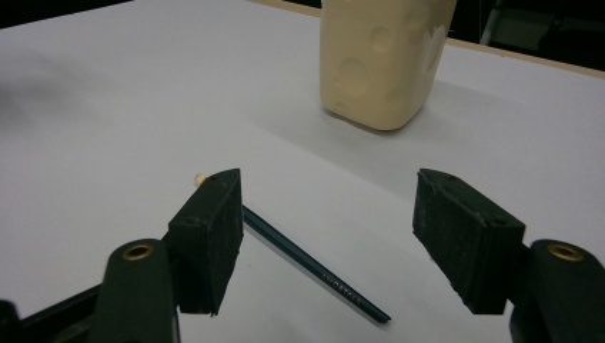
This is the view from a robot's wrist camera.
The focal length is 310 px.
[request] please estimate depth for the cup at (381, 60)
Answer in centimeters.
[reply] 21.2 cm
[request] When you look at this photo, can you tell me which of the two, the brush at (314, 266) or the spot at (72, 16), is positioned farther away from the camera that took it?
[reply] the spot at (72, 16)
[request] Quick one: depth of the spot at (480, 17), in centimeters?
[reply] 162.4 cm
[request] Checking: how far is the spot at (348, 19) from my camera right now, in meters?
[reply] 0.212 m
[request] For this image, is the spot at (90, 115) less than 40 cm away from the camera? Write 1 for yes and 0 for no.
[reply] 1
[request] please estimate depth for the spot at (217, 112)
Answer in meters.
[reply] 0.288 m
